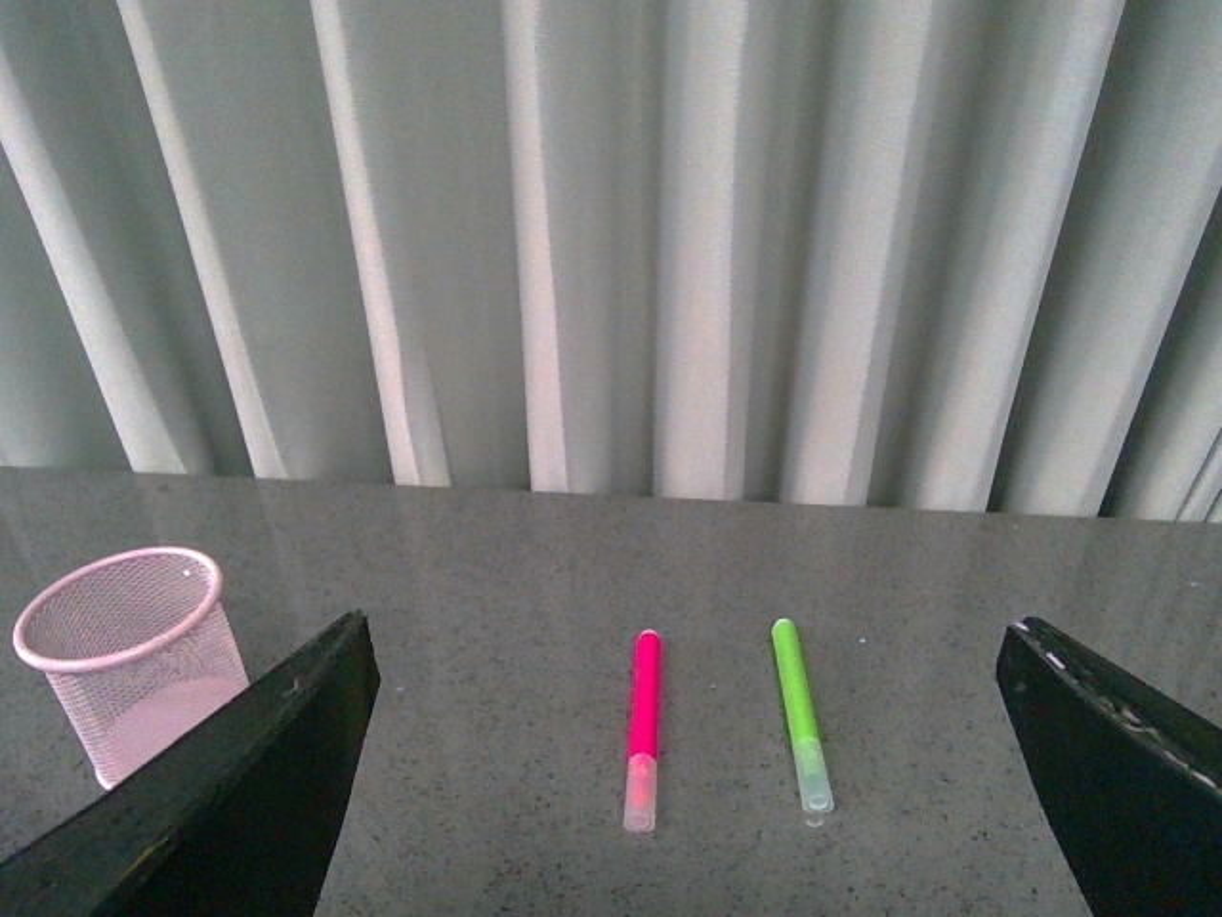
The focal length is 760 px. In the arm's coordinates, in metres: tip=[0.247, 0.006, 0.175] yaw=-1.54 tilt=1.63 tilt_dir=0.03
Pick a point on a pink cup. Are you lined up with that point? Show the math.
Pink cup: at (126, 656)
Going straight down, the gripper lands: below the image
Error right in the image ~ -0.221 m
Error up in the image ~ 0.173 m
Image right, in the arm's axes = (cos(yaw), sin(yaw)) = (cos(-1.54), sin(-1.54)) = (0.031, -1.000)
Image up, in the arm's axes = (-sin(yaw), cos(yaw)) = (1.000, 0.031)
Move = error right * image right + error up * image up = -0.221 * (0.031, -1.000) + 0.173 * (1.000, 0.031) = (0.166, 0.226) m
Target = tip + move = (0.247, 0.006) + (0.166, 0.226) = (0.413, 0.232) m
Length of the move = sqrt(0.166**2 + 0.226**2) = 0.280 m
Lined up (within 0.02 m)? 0.280 >= 0.02, so no
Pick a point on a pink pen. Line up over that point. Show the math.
Pink pen: at (644, 755)
Going straight down, the gripper lands: below the image
Error right in the image ~ 0.002 m
Error up in the image ~ 0.214 m
Image right, in the arm's axes = (cos(yaw), sin(yaw)) = (cos(-1.54), sin(-1.54)) = (0.031, -1.000)
Image up, in the arm's axes = (-sin(yaw), cos(yaw)) = (1.000, 0.031)
Move = error right * image right + error up * image up = 0.002 * (0.031, -1.000) + 0.214 * (1.000, 0.031) = (0.214, 0.005) m
Target = tip + move = (0.247, 0.006) + (0.214, 0.005) = (0.461, 0.011) m
Length of the move = sqrt(0.214**2 + 0.005**2) = 0.214 m
Lined up before moving (within 0.02 m)? 0.214 >= 0.02, so no
